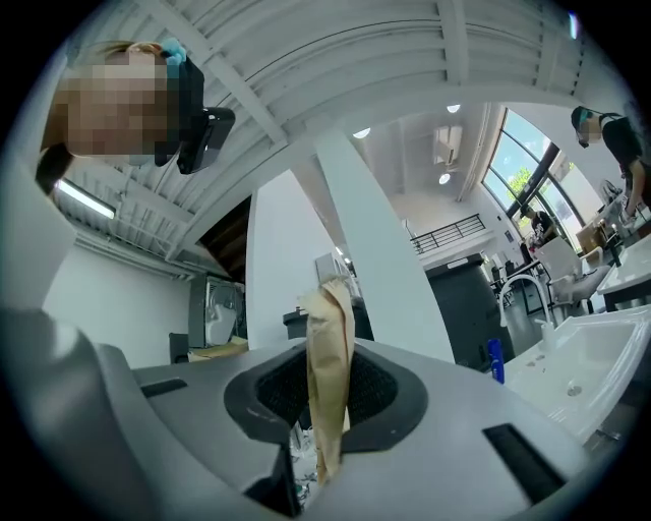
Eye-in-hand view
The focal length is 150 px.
measured depth of the surface at <404, 198> - 19.5ft
true distance the surface at <439, 159> to the surface at <202, 319> - 23.5ft
farther from viewpoint the surface at <378, 329> vs the surface at <202, 319> - the surface at <202, 319>
range offset the surface at <287, 210> behind the surface at <196, 324> - 2.1ft
the surface at <307, 236> distance from viewpoint - 7.7ft
